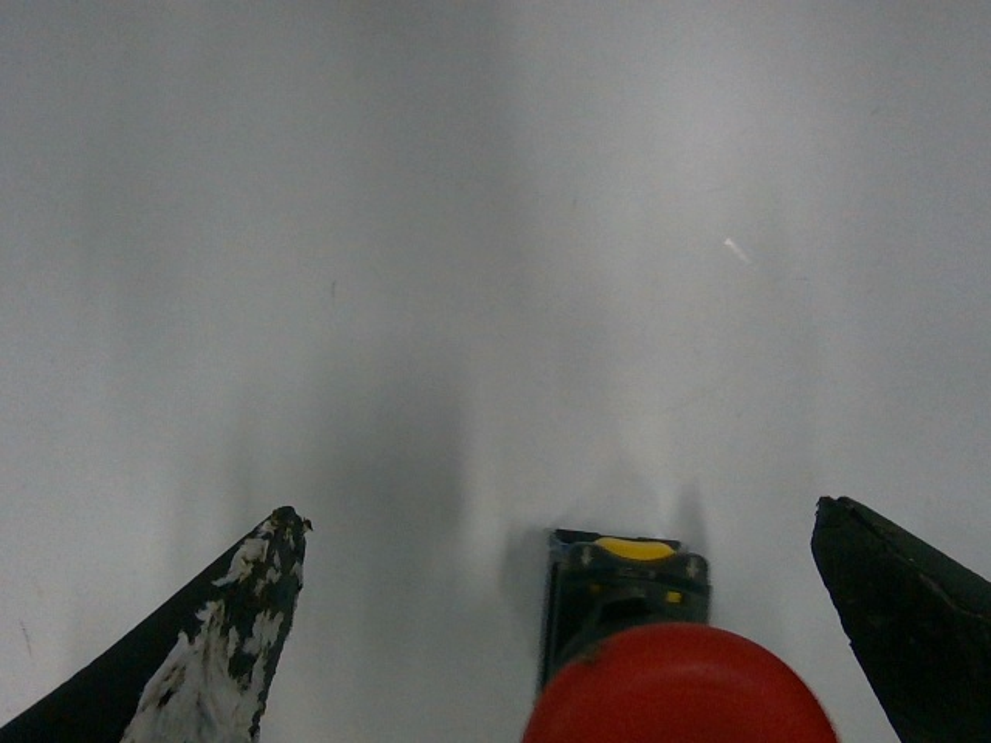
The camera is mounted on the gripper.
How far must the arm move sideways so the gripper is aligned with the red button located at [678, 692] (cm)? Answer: 0.9 right
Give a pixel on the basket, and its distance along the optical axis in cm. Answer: Not found.
